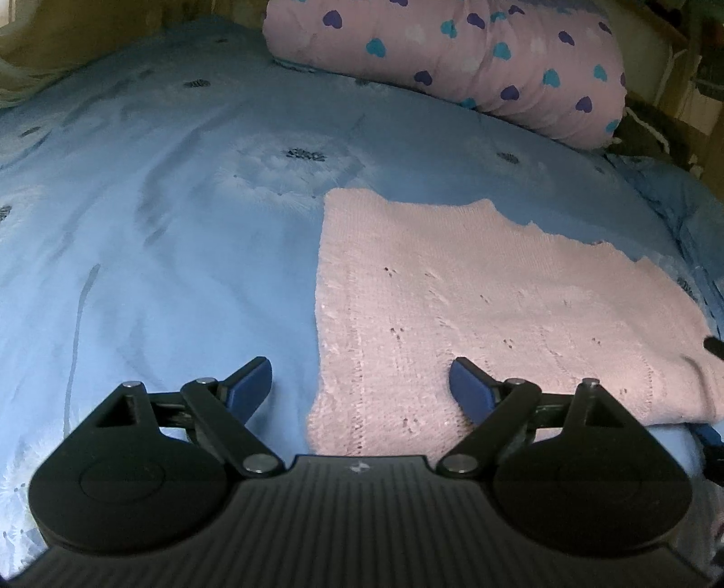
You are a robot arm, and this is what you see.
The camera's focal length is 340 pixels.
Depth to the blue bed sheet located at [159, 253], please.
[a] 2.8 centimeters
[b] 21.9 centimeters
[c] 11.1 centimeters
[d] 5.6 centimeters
[b] 21.9 centimeters
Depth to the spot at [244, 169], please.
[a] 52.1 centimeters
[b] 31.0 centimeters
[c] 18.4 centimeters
[b] 31.0 centimeters
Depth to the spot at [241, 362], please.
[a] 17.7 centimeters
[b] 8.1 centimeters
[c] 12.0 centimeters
[a] 17.7 centimeters
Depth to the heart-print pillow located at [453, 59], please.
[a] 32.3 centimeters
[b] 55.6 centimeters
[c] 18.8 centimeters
[b] 55.6 centimeters
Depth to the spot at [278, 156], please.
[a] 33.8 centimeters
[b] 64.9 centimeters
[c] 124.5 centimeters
[a] 33.8 centimeters
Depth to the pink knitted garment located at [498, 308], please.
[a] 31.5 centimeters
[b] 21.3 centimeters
[b] 21.3 centimeters
